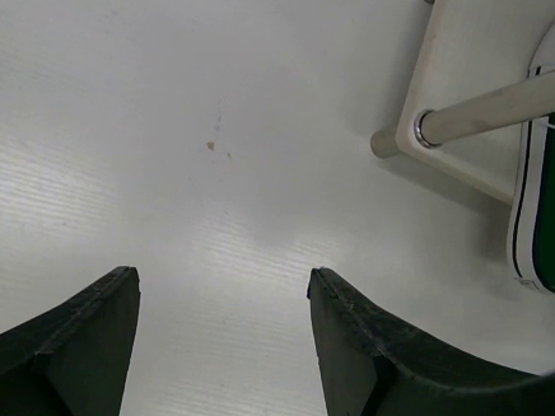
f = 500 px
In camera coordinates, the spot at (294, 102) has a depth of 41.9 cm.
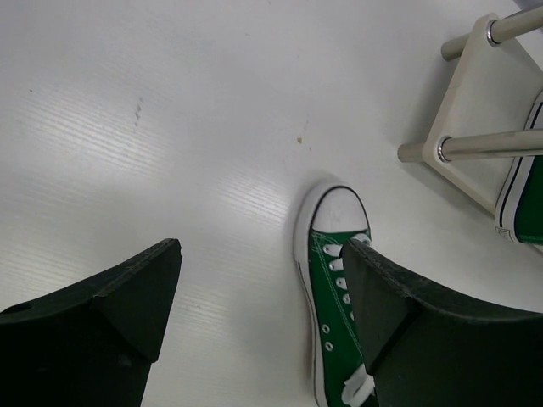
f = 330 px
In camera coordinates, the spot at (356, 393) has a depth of 34.7 cm.
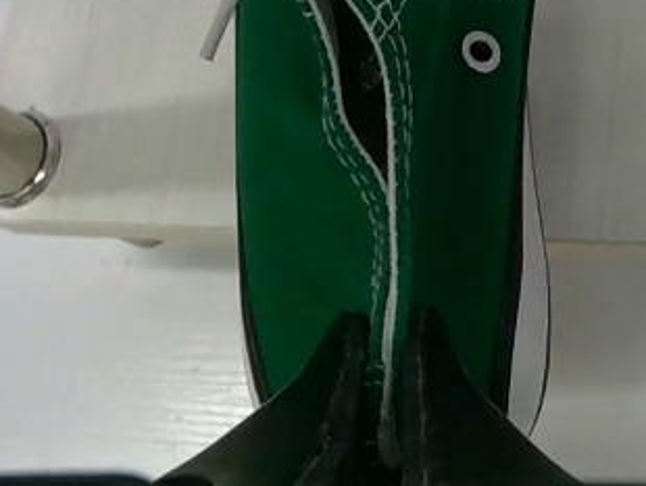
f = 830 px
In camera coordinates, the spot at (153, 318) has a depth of 30.5 cm.
